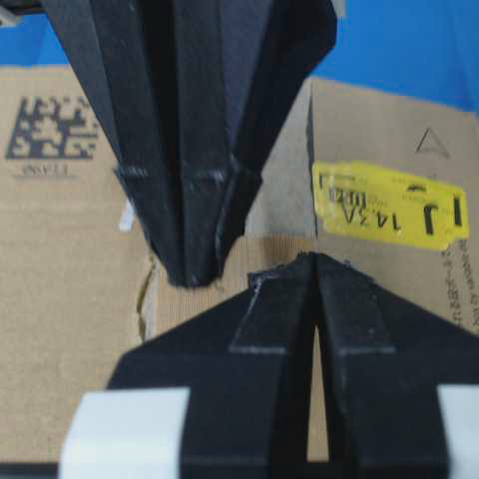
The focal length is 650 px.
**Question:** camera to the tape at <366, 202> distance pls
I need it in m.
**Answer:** Looks like 0.23 m.

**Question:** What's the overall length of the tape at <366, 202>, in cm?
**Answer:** I'd guess 6 cm.

